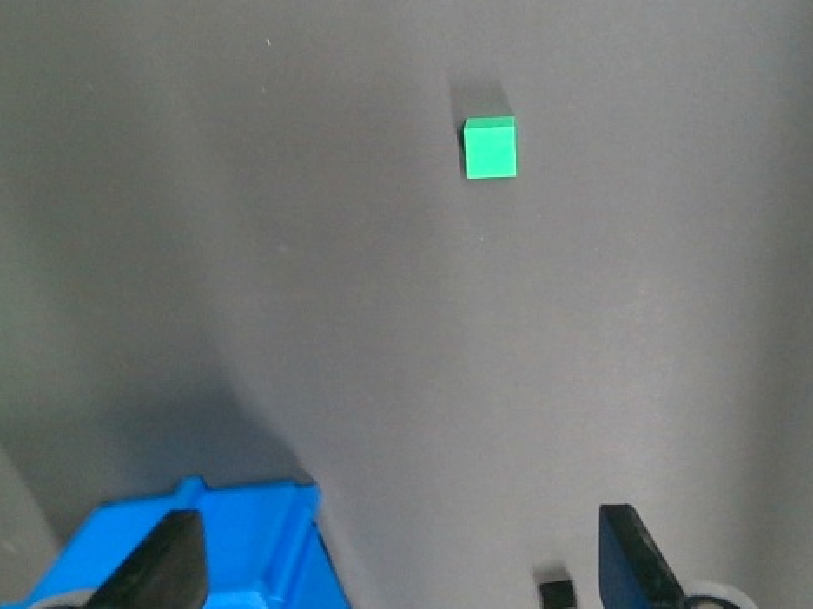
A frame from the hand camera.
**Question:** how wide would u say the green cube is
[m]
**Answer:** Approx. 0.036 meters.

**Question:** Where along the depth axis is the green cube, counting from the camera? [m]
**Answer:** Approx. 0.460 meters.

